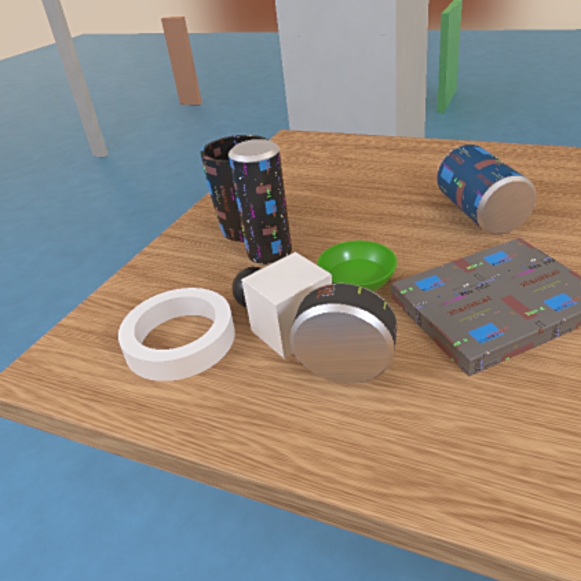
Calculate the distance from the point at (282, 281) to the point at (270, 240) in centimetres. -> 12.2
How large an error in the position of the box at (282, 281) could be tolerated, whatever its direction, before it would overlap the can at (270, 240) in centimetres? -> 7.6
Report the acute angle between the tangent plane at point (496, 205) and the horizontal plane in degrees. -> 90
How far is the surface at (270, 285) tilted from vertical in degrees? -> 90
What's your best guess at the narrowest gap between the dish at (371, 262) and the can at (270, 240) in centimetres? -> 4.8
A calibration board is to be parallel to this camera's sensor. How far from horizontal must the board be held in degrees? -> 53
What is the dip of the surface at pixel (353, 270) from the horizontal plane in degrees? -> 0
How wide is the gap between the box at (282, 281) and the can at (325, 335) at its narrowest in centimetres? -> 0.9
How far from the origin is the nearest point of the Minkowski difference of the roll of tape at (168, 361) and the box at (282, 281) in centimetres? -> 1.7
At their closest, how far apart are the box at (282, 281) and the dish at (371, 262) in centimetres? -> 2.6
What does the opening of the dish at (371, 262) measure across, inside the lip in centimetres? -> 8.0
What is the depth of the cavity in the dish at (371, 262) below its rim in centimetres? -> 1.7
